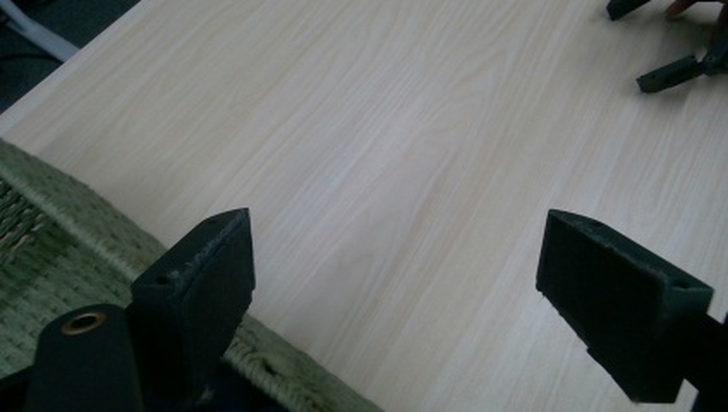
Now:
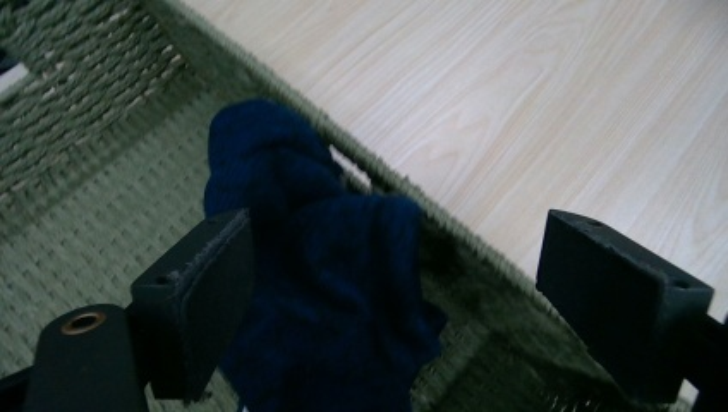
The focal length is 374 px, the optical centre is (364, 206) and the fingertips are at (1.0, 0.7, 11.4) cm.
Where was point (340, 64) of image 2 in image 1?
[244, 169]
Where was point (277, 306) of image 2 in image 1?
out of view
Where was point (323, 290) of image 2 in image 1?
out of view
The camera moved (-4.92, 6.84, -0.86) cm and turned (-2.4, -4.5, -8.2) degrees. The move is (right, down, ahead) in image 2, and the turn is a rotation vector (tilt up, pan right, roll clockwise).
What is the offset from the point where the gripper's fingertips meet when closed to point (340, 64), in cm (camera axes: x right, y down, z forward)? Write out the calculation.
Same point in image 1: (244, 169)
Lens distortion: small
Corrected for the turn = (244, 169) rotated by (2.4, 4.5, 8.2) degrees = (282, 140)
Parallax in y = 140 - 64 = 76 px
Pixels from centre = 140 - 206 = -66 px
Depth = (focal length * move down - pixels from centre * move ahead) / parallax = (374 * 6.84 - (-66) * (-0.86)) / 76 = (2558.16 - 56.76) / 76 = 2501.4 / 76 = 32.9 cm
Right of the camera = (x - centre x) * depth / focal length = (340 - 364) * 32.9 / 374 = -2.1 cm
Down from the camera = (y - centre y) * depth / focal length = (64 - 206) * 32.9 / 374 = -12.5 cm
Offset = (right, down, depth) - fingertips = (-2.1, -12.5, 32.9) - (1.0, 0.7, 11.4) = (-3.1, -13.2, 21.5) cm
If I closed now, would that point be between the fingertips? no
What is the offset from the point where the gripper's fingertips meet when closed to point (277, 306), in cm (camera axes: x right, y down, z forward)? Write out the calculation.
Same point in image 1: out of view, so can't triangulate
Depth by eye ~ 13.6 cm
Right of the camera = (x - centre x) * depth / focal length = (277 - 364) * 13.6 / 374 = -3.2 cm
Down from the camera = (y - centre y) * depth / focal length = (306 - 206) * 13.6 / 374 = 3.6 cm
Offset = (right, down, depth) - fingertips = (-3.2, 3.6, 13.6) - (1.0, 0.7, 11.4) = (-4.2, 2.9, 2.2) cm
If I closed now, would that point be between the fingertips? no
